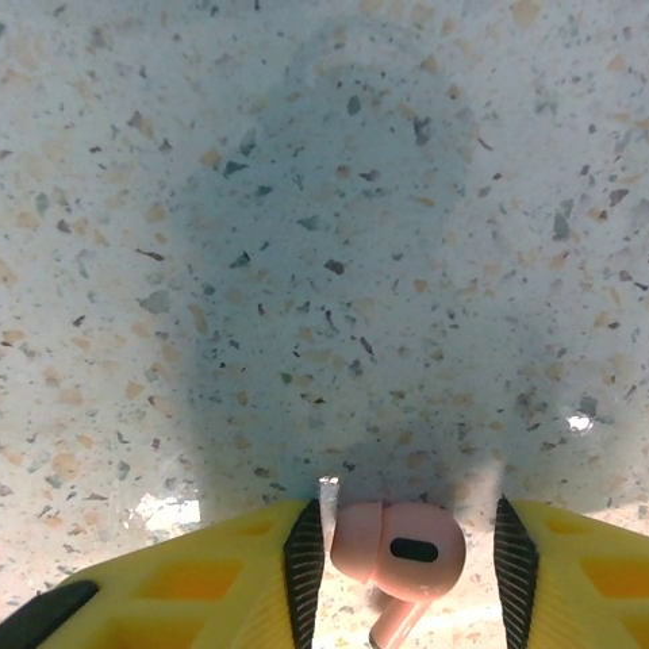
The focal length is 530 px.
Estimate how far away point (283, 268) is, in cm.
7.9
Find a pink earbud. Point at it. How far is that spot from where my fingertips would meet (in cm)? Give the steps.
Where the fingertips would meet: pixel (408, 526), depth: about 9.3 cm
Pink earbud: pixel (406, 546), depth: about 8.6 cm
Forward = object depth - fingertip depth = 8.6 - 9.3 = -0.7 cm
Right of the fingertips: about 0.0 cm
Down from the fingertips: about 0.1 cm
Straight-line distance = sqrt(forward^2 + right^2 + down^2) = sqrt((-0.7)^2 + 0.0^2 + 0.1^2) = 0.7 cm
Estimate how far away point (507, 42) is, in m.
0.072
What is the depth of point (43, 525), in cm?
9.0
